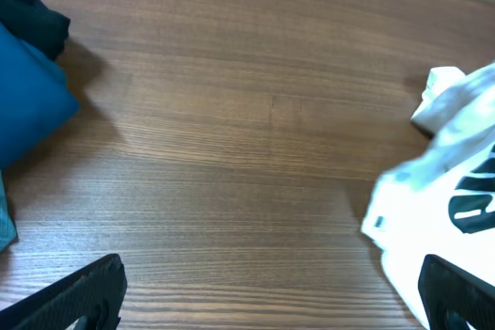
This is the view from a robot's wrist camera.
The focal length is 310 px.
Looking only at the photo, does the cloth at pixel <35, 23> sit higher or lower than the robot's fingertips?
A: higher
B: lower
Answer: A: higher
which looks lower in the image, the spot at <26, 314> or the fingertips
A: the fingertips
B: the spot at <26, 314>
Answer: B: the spot at <26, 314>
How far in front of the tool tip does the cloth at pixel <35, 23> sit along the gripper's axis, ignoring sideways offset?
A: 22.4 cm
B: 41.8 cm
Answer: A: 22.4 cm
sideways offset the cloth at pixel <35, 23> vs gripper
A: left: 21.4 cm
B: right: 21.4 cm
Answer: A: left: 21.4 cm
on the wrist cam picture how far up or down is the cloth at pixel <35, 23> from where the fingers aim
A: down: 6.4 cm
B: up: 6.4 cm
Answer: B: up: 6.4 cm
